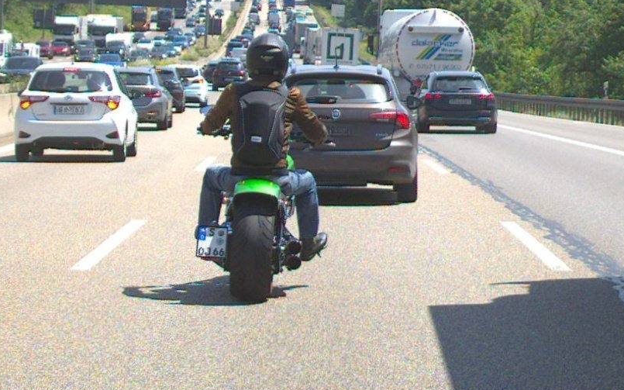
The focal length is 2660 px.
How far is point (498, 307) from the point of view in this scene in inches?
637

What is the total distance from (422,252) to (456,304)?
4347 millimetres

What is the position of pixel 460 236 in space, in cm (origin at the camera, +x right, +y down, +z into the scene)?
(127, 35, 2269)

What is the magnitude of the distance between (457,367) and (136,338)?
7.01 feet

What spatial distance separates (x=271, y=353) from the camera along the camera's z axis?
13683 millimetres

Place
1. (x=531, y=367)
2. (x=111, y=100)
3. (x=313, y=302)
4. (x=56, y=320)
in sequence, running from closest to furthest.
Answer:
(x=531, y=367) < (x=56, y=320) < (x=313, y=302) < (x=111, y=100)

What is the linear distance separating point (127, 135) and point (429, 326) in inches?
968

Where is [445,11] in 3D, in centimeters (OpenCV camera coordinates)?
(398, -543, 7903)

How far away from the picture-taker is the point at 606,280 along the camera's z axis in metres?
18.2

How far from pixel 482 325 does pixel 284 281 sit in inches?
50.9

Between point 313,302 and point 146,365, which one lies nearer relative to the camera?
point 146,365

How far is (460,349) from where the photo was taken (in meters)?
14.0

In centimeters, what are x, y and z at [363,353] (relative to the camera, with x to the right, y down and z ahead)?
(26, 80, 1356)

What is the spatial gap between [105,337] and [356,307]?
2.24 m

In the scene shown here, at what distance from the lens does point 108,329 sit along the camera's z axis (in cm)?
1485

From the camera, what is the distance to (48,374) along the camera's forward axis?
42.0 feet

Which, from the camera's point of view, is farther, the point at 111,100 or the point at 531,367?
the point at 111,100

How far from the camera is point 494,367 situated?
1308 centimetres

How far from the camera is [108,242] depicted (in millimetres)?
21686

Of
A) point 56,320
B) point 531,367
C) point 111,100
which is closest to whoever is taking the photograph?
point 531,367

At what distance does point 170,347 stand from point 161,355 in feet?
1.29

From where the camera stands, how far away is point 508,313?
15870mm
